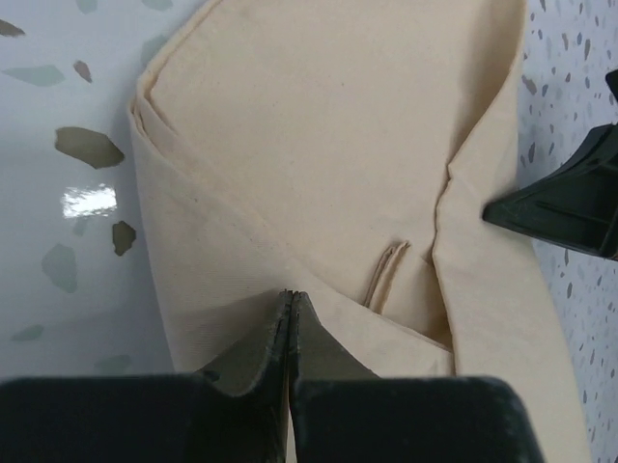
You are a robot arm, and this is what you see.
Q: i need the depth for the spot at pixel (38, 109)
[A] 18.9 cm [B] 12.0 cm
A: [B] 12.0 cm
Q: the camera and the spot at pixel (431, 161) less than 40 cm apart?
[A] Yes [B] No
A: [A] Yes
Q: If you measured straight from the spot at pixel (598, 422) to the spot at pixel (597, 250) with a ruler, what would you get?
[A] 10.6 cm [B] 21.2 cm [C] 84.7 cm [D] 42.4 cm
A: [D] 42.4 cm
